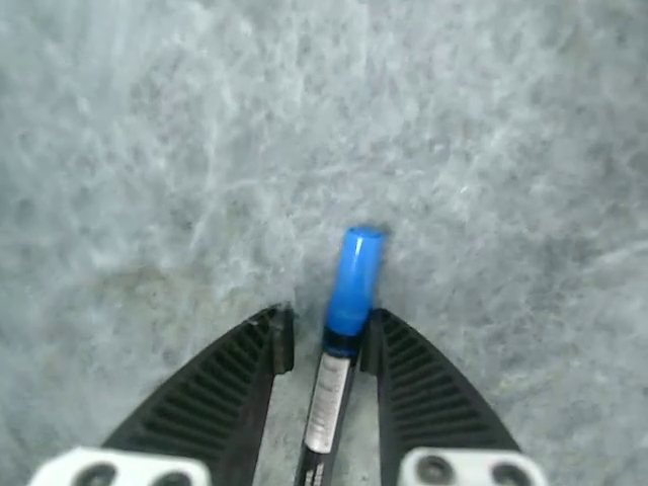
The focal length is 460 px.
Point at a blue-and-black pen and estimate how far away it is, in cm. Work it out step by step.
Position in the image: (351, 299)
Edges: (321, 354), (356, 362)
Span in pixels = √((356 - 321)² + (362 - 354)²) = 36 px
True span ≈ 1.0 cm
Distance from the camera = focal length · true span / span in pixels = 460 · 1.0 / 36 = 12.8 cm
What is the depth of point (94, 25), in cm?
11.5
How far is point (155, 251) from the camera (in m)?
0.13
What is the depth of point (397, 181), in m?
0.12
